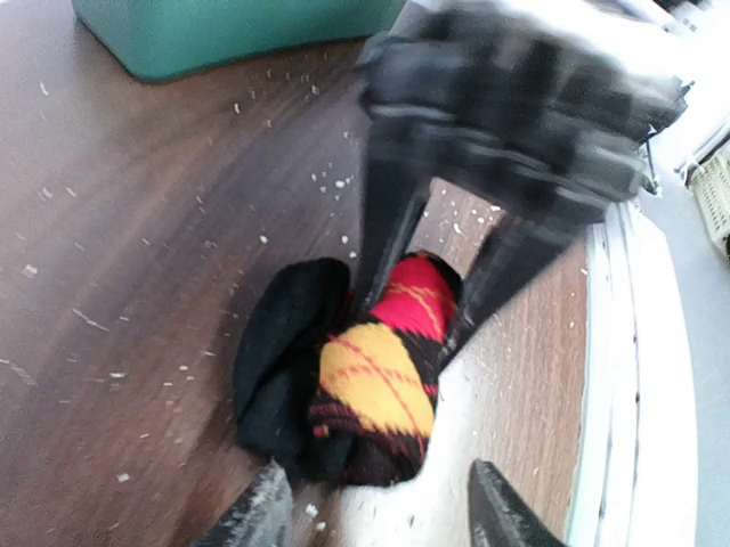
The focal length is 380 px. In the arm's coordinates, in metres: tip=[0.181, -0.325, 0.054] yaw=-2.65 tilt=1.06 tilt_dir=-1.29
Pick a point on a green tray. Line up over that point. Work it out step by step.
Green tray: at (161, 39)
Where the gripper would land: (369, 481)
Error right in the picture ≈ -0.141 m
Error up in the picture ≈ 0.218 m
Picture right, in the arm's axes = (cos(yaw), sin(yaw)) = (cos(-2.65), sin(-2.65)) = (-0.882, -0.472)
Picture up, in the arm's axes = (-sin(yaw), cos(yaw)) = (0.472, -0.882)
Move = error right × picture right + error up × picture up = -0.141 × (-0.882, -0.472) + 0.218 × (0.472, -0.882) = (0.227, -0.126) m
New position = tip + move = (0.181, -0.325) + (0.227, -0.126) = (0.408, -0.451) m
Length of the move = √(0.227² + (-0.126)²) = 0.260 m
Lined up before moving (within 0.02 m)? 0.260 ≥ 0.02, so no
